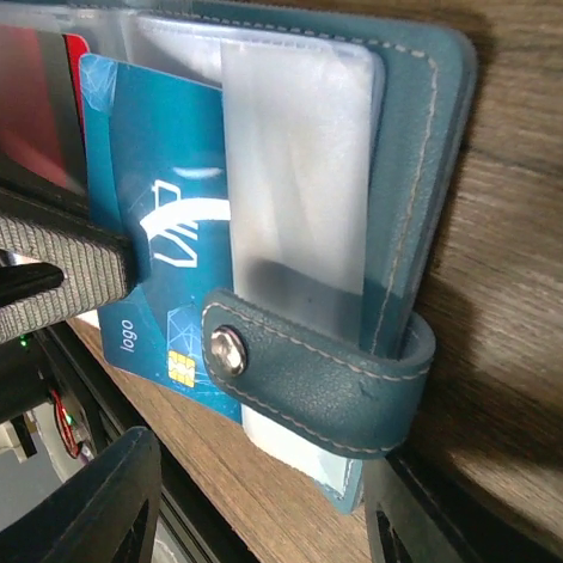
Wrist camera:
Question: Which direction along the image's vertical axis must the gripper shift to point at the blue card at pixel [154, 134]?
Answer: Up

Question: Work out how far left or right the blue card is from the claw. (Unit: cm)
Answer: 2.1 centimetres left

Question: Suppose you drive the end effector forward by 4 centimetres. Would you still come up short of the blue card?
Answer: No

